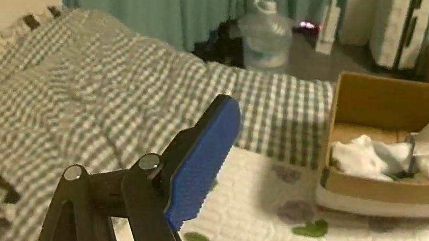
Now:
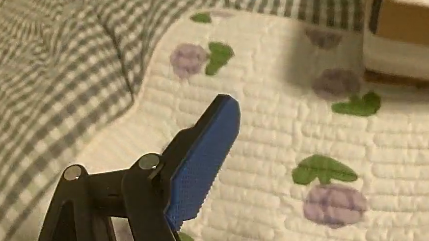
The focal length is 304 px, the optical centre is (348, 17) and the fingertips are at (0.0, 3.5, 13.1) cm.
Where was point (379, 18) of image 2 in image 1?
[328, 180]
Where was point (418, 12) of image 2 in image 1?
[357, 180]
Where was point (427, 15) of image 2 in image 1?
[363, 182]
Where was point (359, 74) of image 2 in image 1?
[313, 205]
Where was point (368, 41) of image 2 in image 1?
[320, 189]
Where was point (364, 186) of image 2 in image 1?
out of view
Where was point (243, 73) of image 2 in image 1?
[225, 200]
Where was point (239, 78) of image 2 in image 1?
[222, 203]
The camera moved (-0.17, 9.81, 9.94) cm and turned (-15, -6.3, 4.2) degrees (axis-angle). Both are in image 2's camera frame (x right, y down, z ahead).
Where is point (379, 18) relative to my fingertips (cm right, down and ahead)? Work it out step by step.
Same point in image 1: (328, 180)
Lens distortion: too large to triangulate
Depth by eye ~ 24.2 cm
Right of the camera = (x - centre x) * depth / focal length = (379 - 348) * 24.2 / 304 = 2.5 cm
Down from the camera = (y - centre y) * depth / focal length = (18 - 17) * 24.2 / 304 = 0.1 cm
Offset = (right, down, depth) - fingertips = (2.5, 0.1, 24.2) - (0.0, 3.5, 13.1) = (2.5, -3.4, 11.1) cm
Between the fingers? no
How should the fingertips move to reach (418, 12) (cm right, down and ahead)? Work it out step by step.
Same point in image 1: (357, 180)
Lens distortion: too large to triangulate
Depth by eye ~ 23.1 cm
Right of the camera ~ 5.5 cm
Down from the camera ~ -0.4 cm
Offset = (right, down, depth) - fingertips = (5.5, -0.4, 23.1) - (0.0, 3.5, 13.1) = (5.5, -3.9, 10.0) cm
Between the fingers? no
